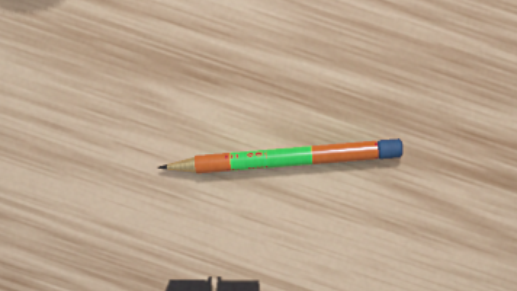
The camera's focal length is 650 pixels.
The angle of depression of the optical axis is 80°.
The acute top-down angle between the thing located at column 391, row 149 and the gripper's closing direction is 5°.
